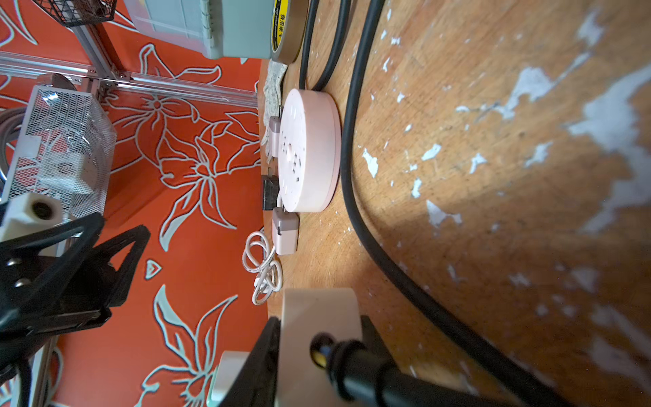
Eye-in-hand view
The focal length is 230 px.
Tell me how far into the scene the surface at (x=393, y=302) sits, measured from the camera. -> About 12 centimetres.
Out of the surface at (x=312, y=231) and the surface at (x=444, y=132), which one is the farther away? -> The surface at (x=312, y=231) is farther.
Is it the case that the surface at (x=477, y=170) is closer to the camera than the surface at (x=346, y=217)? True or false? -> true
Tell me whether the surface at (x=313, y=389) is closer to the camera than the surface at (x=86, y=338). True or false? -> true
